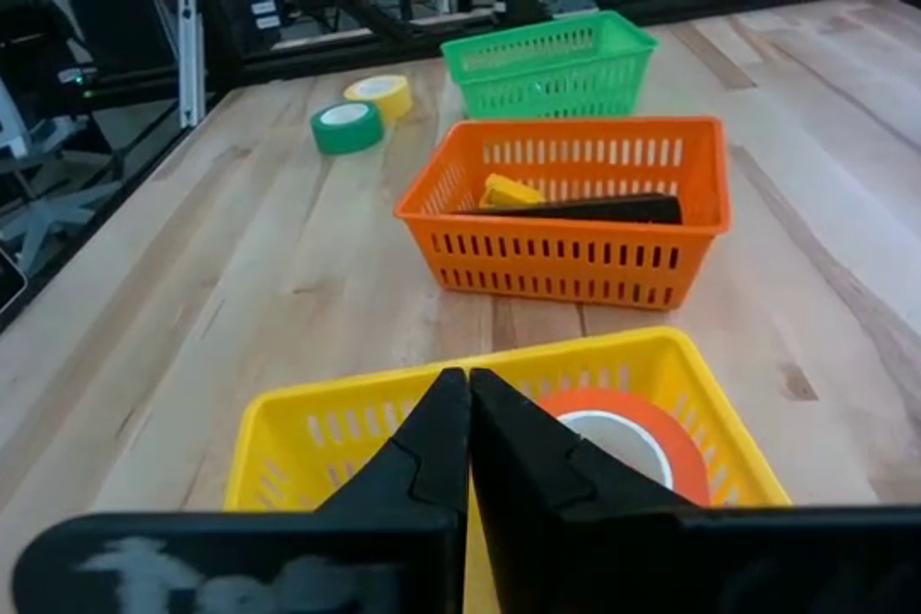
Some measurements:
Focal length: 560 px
Q1. Please give distance of the yellow bin at column 316, row 427 from the orange bin at column 611, row 263.
A1. approx. 0.150 m

Q2. Quick one: depth of the yellow bin at column 316, row 427?
A2. approx. 0.198 m

Q3. Quick check: width of the orange bin at column 611, row 263?
A3. approx. 0.148 m

